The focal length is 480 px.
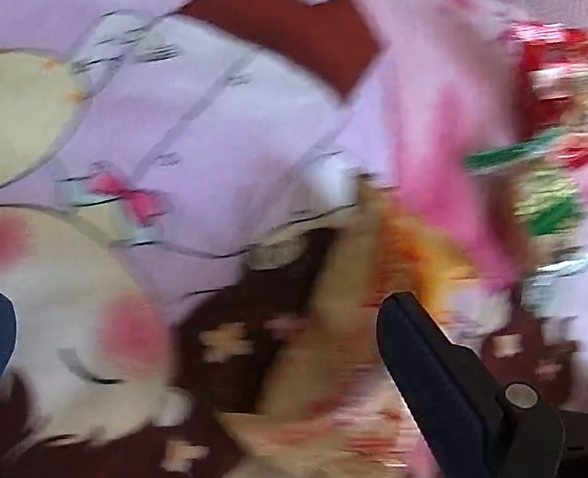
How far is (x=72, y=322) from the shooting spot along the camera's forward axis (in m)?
0.13

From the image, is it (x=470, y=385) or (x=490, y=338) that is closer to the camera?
(x=470, y=385)

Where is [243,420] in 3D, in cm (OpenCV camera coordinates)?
(-1.3, 5.4, 13.6)

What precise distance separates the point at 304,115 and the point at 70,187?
88 mm

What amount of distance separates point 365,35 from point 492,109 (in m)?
0.08

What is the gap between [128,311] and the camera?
13.7cm

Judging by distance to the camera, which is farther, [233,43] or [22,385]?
[233,43]

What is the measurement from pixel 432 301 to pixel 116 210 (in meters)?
0.10

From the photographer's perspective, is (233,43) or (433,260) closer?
(433,260)

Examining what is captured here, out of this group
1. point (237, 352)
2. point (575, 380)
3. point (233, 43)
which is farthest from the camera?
point (575, 380)

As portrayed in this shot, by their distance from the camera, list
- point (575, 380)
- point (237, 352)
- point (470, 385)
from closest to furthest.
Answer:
point (470, 385) < point (237, 352) < point (575, 380)

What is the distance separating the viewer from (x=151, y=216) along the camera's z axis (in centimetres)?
14.4

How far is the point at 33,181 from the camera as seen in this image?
13.1 centimetres

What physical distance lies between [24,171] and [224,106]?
0.236 feet

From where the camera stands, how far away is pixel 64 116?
139 millimetres

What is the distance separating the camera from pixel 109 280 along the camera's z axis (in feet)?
0.45

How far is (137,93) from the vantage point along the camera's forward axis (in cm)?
15.1

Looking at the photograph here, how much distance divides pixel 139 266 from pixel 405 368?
8.4 centimetres

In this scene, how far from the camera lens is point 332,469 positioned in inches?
5.21

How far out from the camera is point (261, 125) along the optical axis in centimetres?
16.5

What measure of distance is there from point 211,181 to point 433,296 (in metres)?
0.08

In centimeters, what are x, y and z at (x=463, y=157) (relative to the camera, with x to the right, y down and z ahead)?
(7.6, -3.3, 20.1)

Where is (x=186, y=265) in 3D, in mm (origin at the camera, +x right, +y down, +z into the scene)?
(-33, 9, 146)
